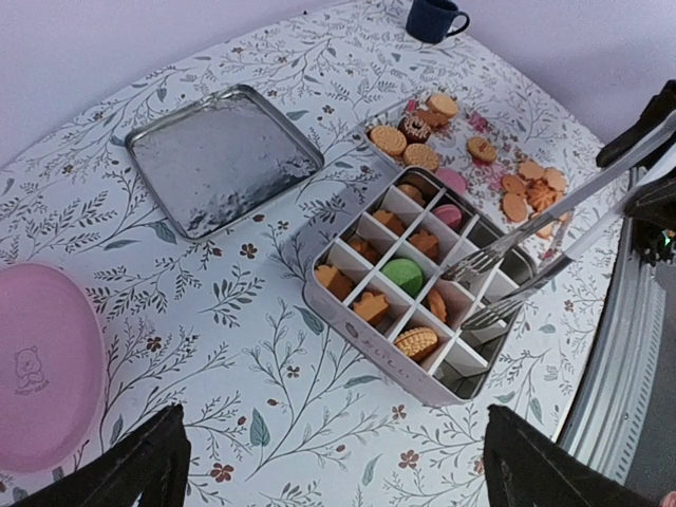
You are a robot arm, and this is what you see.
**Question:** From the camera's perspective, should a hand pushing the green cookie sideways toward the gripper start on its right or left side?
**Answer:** Right.

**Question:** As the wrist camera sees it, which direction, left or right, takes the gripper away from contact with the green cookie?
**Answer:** Left.

